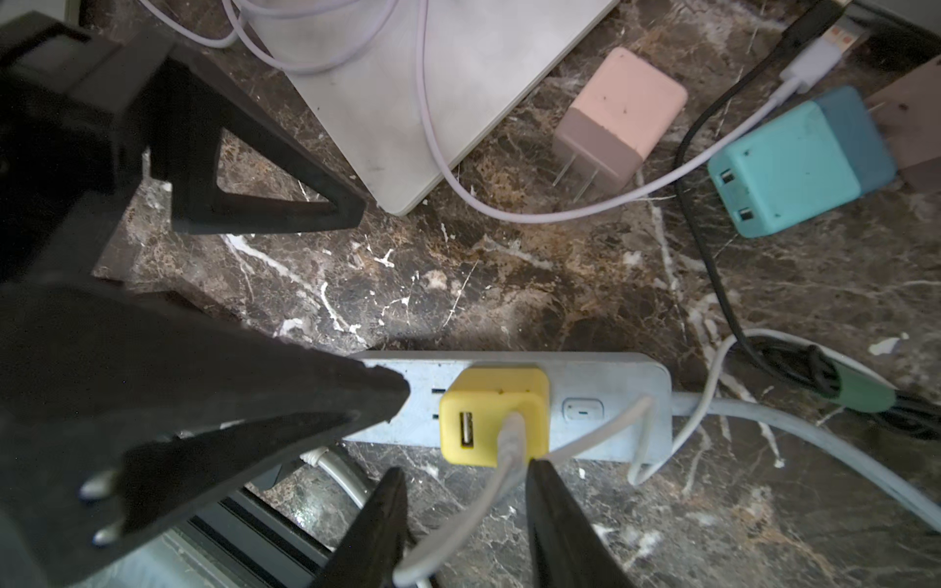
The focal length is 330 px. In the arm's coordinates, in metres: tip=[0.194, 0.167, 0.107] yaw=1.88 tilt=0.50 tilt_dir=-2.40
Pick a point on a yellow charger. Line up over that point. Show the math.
Yellow charger: pixel (488, 393)
Going straight down, the gripper lands at: (486, 441)
Offset right in the picture ≈ 0.001 m
Offset up in the picture ≈ 0.016 m
Picture right, in the arm's axes = (cos(yaw), sin(yaw)) = (cos(1.88), sin(1.88)) = (-0.304, 0.953)
Picture up, in the arm's axes = (-sin(yaw), cos(yaw)) = (-0.953, -0.304)
Move = offset right * picture right + offset up * picture up = 0.001 * (-0.304, 0.953) + 0.016 * (-0.953, -0.304) = (-0.016, -0.004) m
Goal = tip + move = (0.194, 0.167) + (-0.016, -0.004) = (0.178, 0.163) m
Length of the move = sqrt((-0.016)^2 + (-0.004)^2) = 0.016 m
Lined up before the move (within 0.02 m)? 0.016 < 0.02, so yes
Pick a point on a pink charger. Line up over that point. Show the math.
Pink charger: pixel (622, 113)
Going straight down, the gripper lands at: (486, 441)
Offset right in the picture ≈ 0.053 m
Offset up in the picture ≈ 0.125 m
Picture right, in the arm's axes = (cos(yaw), sin(yaw)) = (cos(1.88), sin(1.88)) = (-0.304, 0.953)
Picture up, in the arm's axes = (-sin(yaw), cos(yaw)) = (-0.953, -0.304)
Move = offset right * picture right + offset up * picture up = 0.053 * (-0.304, 0.953) + 0.125 * (-0.953, -0.304) = (-0.135, 0.013) m
Goal = tip + move = (0.194, 0.167) + (-0.135, 0.013) = (0.059, 0.180) m
Length of the move = sqrt((-0.135)^2 + 0.013^2) = 0.136 m
Lined up before the move (within 0.02 m)? 0.136 >= 0.02, so no
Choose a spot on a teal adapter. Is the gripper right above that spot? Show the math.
Teal adapter: pixel (805, 164)
Going straight down, the gripper lands at: (486, 441)
Offset right in the picture ≈ 0.122 m
Offset up in the picture ≈ 0.100 m
Picture right, in the arm's axes = (cos(yaw), sin(yaw)) = (cos(1.88), sin(1.88)) = (-0.304, 0.953)
Picture up, in the arm's axes = (-sin(yaw), cos(yaw)) = (-0.953, -0.304)
Move = offset right * picture right + offset up * picture up = 0.122 * (-0.304, 0.953) + 0.100 * (-0.953, -0.304) = (-0.132, 0.086) m
Goal = tip + move = (0.194, 0.167) + (-0.132, 0.086) = (0.062, 0.253) m
Length of the move = sqrt((-0.132)^2 + 0.086^2) = 0.158 m
Lined up (within 0.02 m)? 0.158 >= 0.02, so no
